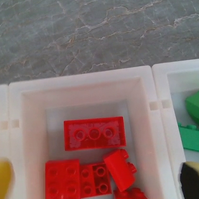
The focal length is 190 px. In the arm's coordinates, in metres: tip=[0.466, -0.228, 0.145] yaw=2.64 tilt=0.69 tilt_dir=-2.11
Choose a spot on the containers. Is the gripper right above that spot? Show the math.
Containers: pixel (84, 78)
Where the gripper would land: (92, 159)
Error right in the image ≈ -0.007 m
Error up in the image ≈ 0.068 m
Image right, in the arm's axes = (cos(yaw), sin(yaw)) = (cos(2.64), sin(2.64)) = (-0.877, 0.481)
Image up, in the arm's axes = (-sin(yaw), cos(yaw)) = (-0.481, -0.877)
Move = error right · image right + error up · image up = -0.007 · (-0.877, 0.481) + 0.068 · (-0.481, -0.877) = (-0.027, -0.063) m
Goal = tip + move = (0.466, -0.228) + (-0.027, -0.063) = (0.439, -0.291) m
Length of the move = √((-0.027)² + (-0.063)²) = 0.069 m
Lined up (within 0.02 m)? 0.069 ≥ 0.02, so no
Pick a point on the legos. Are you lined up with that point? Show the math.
Legos: pixel (94, 133)
Where the gripper would land: (92, 159)
Error right in the image ≈ 0.002 m
Error up in the image ≈ 0.027 m
Image right, in the arm's axes = (cos(yaw), sin(yaw)) = (cos(2.64), sin(2.64)) = (-0.877, 0.481)
Image up, in the arm's axes = (-sin(yaw), cos(yaw)) = (-0.481, -0.877)
Move = error right · image right + error up · image up = 0.002 · (-0.877, 0.481) + 0.027 · (-0.481, -0.877) = (-0.015, -0.023) m
Goal = tip + move = (0.466, -0.228) + (-0.015, -0.023) = (0.451, -0.251) m
Length of the move = √((-0.015)² + (-0.023)²) = 0.027 m
Lined up (within 0.02 m)? 0.027 ≥ 0.02, so no
